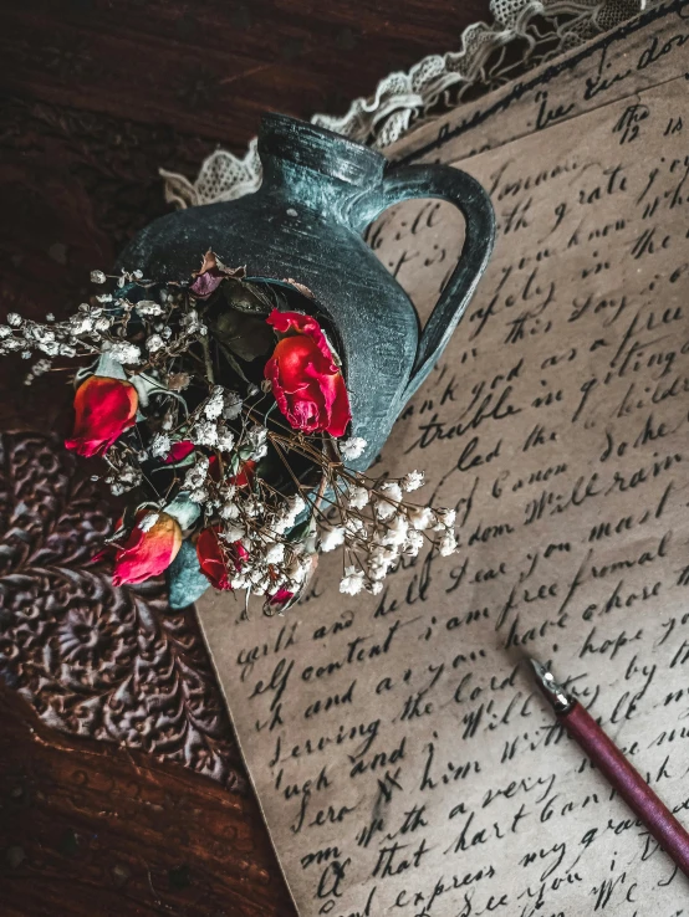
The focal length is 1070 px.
### open gripper how much for the jug handle at x=468, y=260?
[A] 8cm
[B] 28cm
[C] 4cm
[D] 15cm
[C] 4cm

### quick check: the red rose at x=306, y=377 or the jug handle at x=468, y=260 closer to cam?
[A] the jug handle
[B] the red rose
[B] the red rose

### Please report the distance between the lens and the ceramic jug at x=335, y=256.
[A] 35cm
[B] 9cm
[C] 17cm
[A] 35cm

### how long is the jug spout at x=316, y=167
[A] 2cm
[B] 19cm
[C] 9cm
[D] 4cm
[D] 4cm

### I need the length of the jug handle at x=468, y=260.
[A] 29cm
[B] 8cm
[C] 4cm
[D] 15cm
[B] 8cm

